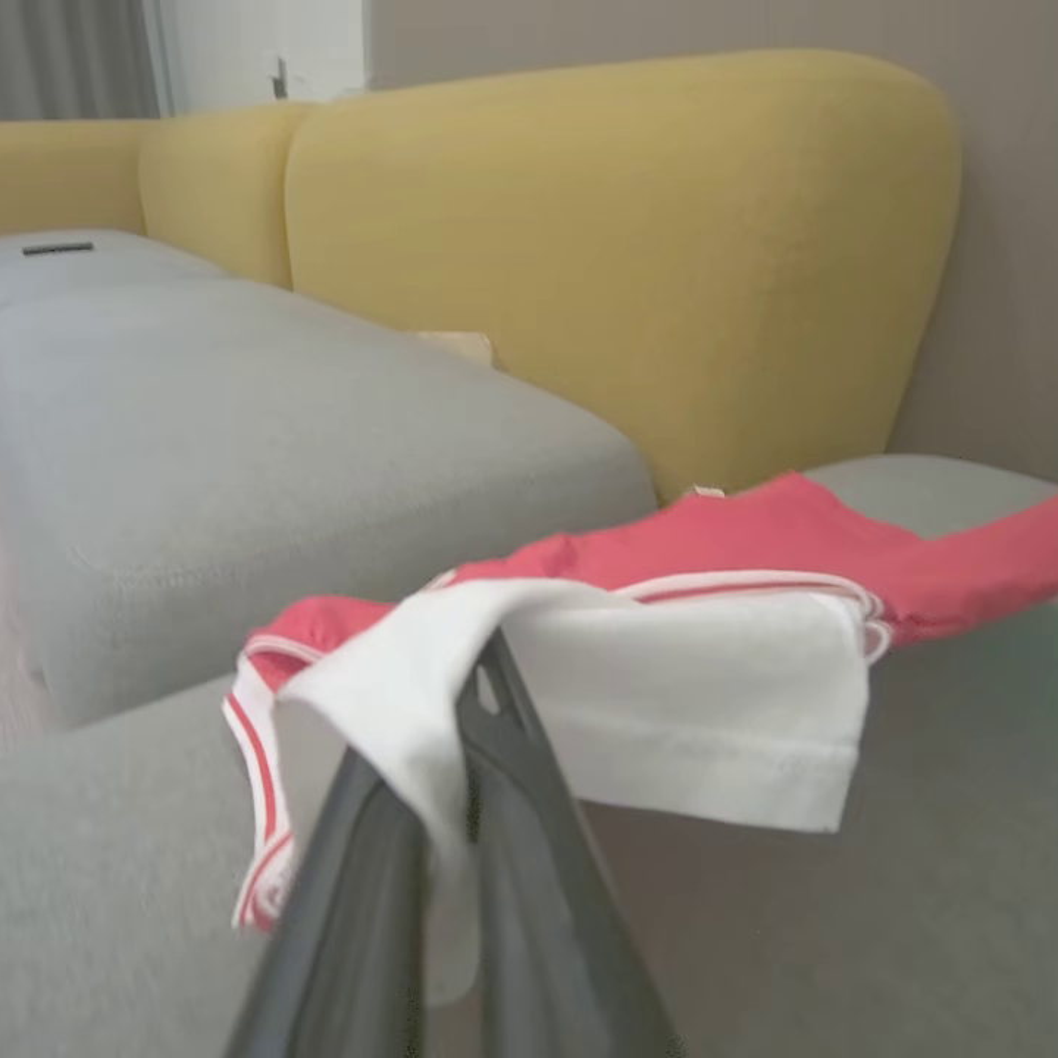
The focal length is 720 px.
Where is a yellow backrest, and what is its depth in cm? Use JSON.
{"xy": [667, 218], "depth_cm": 68.7}
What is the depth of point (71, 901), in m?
0.232
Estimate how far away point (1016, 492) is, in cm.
53.2
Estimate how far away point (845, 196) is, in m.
0.610
